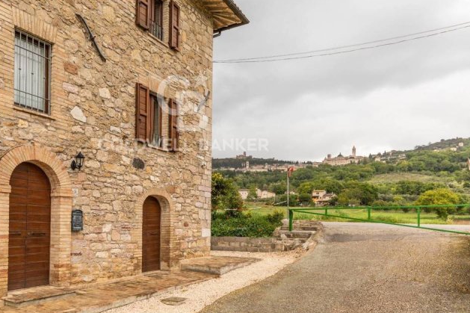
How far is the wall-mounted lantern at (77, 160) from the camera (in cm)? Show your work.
Edge pixels: (81, 152), (72, 170)
Physical size ≈ 36.4 cm
Apparent size = √((81 - 72)² + (170 - 152)²) = 20 px
Focal length ≈ 480 px
Distance = focal length · physical size / apparent size = 480 · 36.4 / 20 = 873.6 cm
